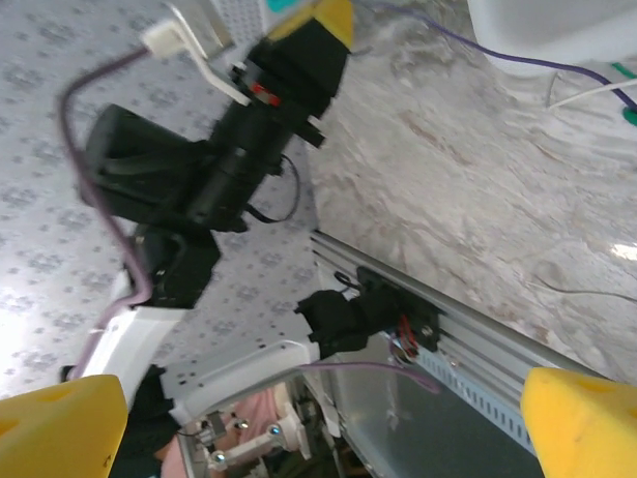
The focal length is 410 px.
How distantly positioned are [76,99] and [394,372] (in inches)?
27.31

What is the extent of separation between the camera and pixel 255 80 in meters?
0.265

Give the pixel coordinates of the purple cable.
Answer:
(505, 58)

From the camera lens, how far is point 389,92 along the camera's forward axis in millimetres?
482

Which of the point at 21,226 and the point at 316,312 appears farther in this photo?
the point at 21,226

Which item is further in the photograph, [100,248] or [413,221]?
[100,248]

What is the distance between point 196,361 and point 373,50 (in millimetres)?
444

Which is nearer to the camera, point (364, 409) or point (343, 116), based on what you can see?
point (343, 116)

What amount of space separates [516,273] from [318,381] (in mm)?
885

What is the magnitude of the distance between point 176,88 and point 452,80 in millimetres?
508

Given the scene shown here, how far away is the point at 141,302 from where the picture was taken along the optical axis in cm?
34.3

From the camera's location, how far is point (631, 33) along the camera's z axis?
0.157 meters

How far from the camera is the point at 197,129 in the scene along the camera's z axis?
0.735 metres

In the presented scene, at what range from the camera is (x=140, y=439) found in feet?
1.479

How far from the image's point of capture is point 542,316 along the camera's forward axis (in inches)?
14.50

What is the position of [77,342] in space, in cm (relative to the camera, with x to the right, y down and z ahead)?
(-43.5, 18.8, 72.5)

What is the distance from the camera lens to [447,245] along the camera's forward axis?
46.3cm

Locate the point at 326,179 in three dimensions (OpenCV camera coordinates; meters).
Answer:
(0.015, -0.106, 0.718)
